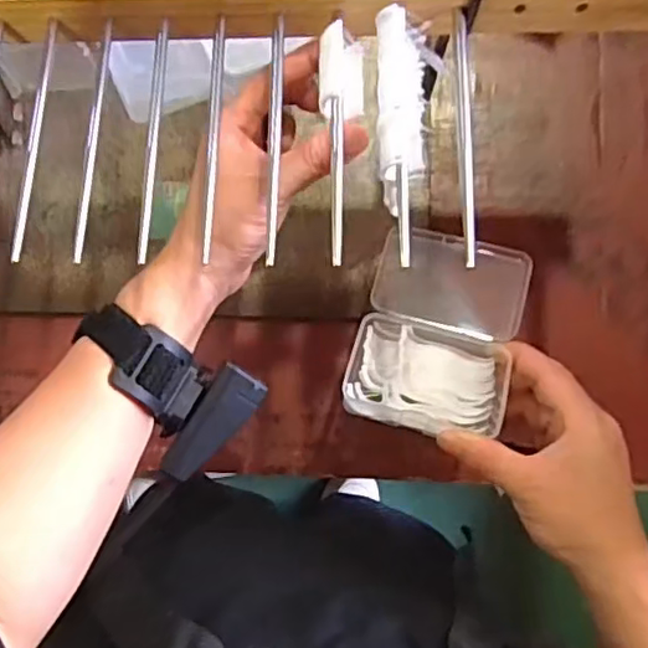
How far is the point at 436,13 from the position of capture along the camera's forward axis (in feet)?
1.194

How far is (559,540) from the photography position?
388 millimetres

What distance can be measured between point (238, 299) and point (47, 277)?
0.131 metres

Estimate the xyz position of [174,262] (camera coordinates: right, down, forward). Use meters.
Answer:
(-0.074, -0.030, 0.352)

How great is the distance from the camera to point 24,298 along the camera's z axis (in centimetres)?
47.5

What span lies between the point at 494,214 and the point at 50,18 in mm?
303

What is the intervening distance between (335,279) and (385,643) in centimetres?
22.6

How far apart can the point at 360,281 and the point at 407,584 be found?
0.189 m

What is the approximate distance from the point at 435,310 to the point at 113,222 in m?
0.218

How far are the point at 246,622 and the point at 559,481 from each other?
173 millimetres

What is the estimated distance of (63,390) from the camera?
33.9 centimetres

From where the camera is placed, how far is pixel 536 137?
522 mm

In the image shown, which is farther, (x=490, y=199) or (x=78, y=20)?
(x=490, y=199)

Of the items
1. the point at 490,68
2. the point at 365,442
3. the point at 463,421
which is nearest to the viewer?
the point at 463,421

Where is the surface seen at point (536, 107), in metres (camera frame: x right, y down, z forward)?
(0.139, -0.144, 0.525)

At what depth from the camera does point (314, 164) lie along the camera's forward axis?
352 millimetres

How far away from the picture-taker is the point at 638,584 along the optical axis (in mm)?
380

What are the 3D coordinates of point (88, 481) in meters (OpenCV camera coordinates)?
(-0.111, 0.074, 0.328)

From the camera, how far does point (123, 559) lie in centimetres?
41.4

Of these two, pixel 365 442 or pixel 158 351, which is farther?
pixel 365 442

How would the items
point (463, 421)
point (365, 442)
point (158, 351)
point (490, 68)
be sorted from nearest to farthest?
1. point (158, 351)
2. point (463, 421)
3. point (365, 442)
4. point (490, 68)

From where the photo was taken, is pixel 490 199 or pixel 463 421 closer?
pixel 463 421

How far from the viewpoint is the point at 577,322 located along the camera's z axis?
0.501 metres
